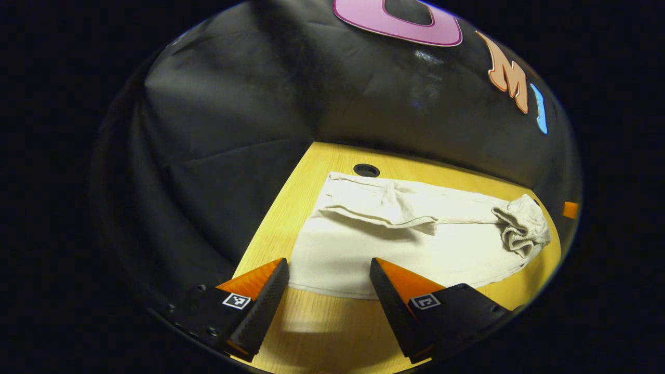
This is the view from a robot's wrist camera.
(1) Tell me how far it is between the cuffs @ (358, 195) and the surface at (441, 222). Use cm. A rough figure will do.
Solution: 14
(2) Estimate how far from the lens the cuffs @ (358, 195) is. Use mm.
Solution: 252
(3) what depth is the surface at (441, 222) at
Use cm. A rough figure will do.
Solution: 20
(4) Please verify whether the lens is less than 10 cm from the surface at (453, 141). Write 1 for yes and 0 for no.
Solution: 0
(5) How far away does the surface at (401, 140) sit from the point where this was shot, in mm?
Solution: 371
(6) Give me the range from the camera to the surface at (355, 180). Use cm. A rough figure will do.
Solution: 29
